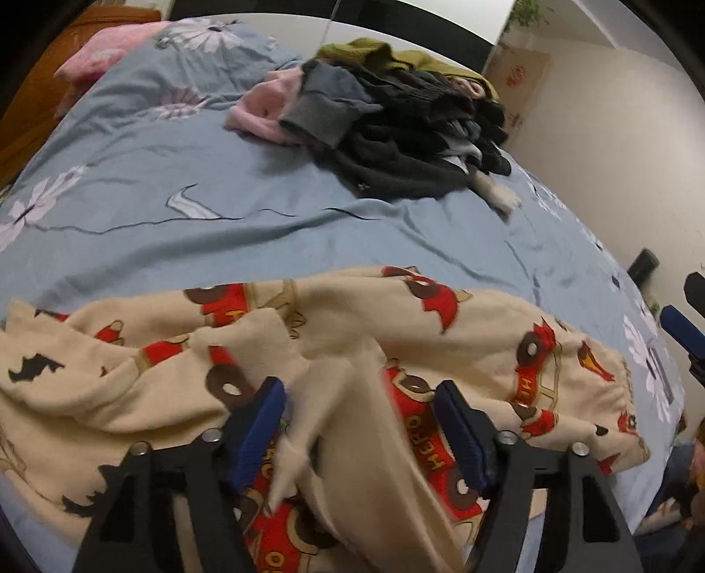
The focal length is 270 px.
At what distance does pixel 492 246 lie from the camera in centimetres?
30.4

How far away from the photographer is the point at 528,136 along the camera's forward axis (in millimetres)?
1963

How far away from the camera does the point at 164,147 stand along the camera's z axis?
25.3 cm

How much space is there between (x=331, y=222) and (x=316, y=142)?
128 mm

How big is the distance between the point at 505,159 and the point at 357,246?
0.476m

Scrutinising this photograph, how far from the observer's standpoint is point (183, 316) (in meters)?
0.103

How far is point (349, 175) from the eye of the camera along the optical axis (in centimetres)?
29.5

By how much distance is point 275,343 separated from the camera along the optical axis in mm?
110

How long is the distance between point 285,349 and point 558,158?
9.488ft

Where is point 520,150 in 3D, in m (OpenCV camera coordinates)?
(1.712, -1.680, 2.103)

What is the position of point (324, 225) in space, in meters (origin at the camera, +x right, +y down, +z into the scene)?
(-0.029, -0.076, 0.232)

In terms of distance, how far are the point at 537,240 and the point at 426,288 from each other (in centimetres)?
36.1

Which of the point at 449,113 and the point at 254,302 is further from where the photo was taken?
the point at 449,113

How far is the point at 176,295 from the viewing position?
106mm

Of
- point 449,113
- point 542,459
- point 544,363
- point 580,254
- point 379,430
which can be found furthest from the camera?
point 580,254

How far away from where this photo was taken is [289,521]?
0.263 ft
